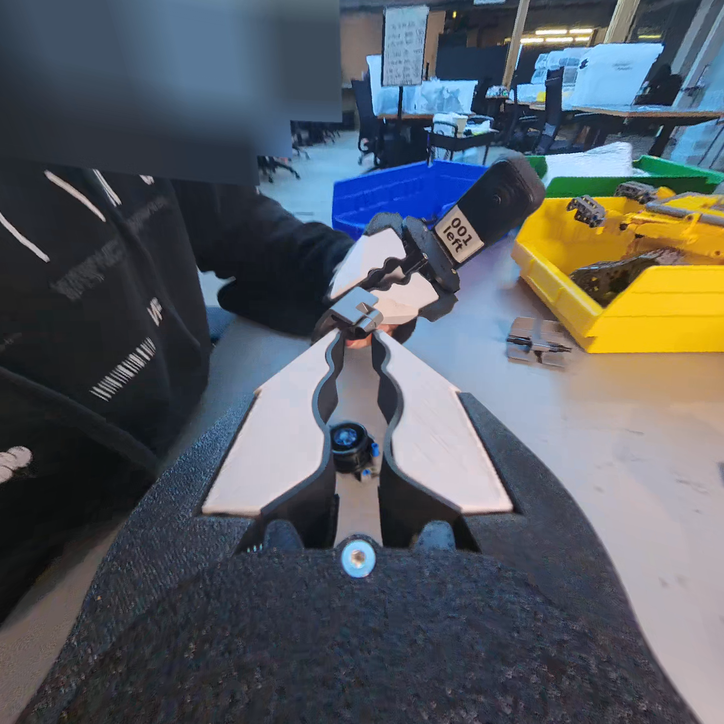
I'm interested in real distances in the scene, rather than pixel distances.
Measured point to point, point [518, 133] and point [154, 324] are 4982 mm apart.
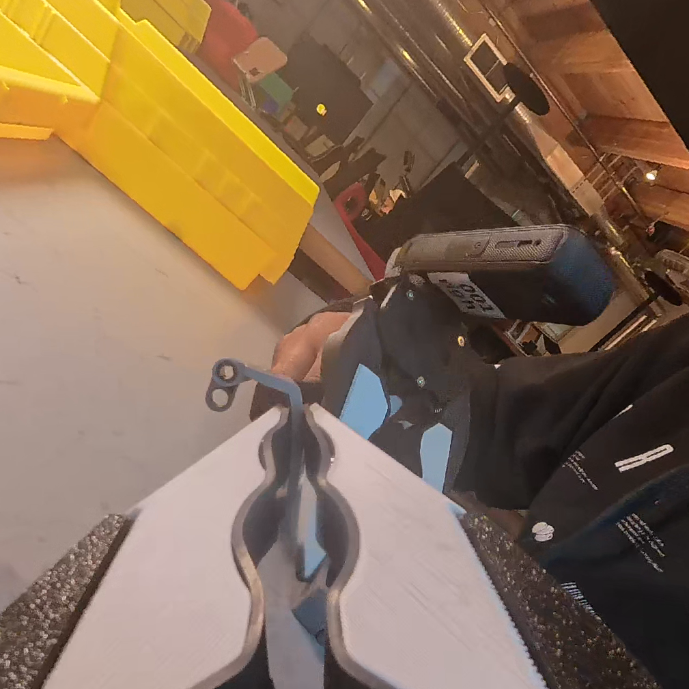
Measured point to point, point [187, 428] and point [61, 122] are 271 mm apart.
